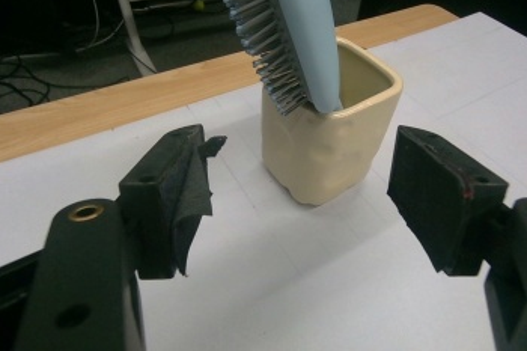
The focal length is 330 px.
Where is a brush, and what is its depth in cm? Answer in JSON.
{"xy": [283, 18], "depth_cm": 14.3}
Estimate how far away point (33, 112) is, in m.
0.364
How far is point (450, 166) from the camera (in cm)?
8.3
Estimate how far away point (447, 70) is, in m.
0.442
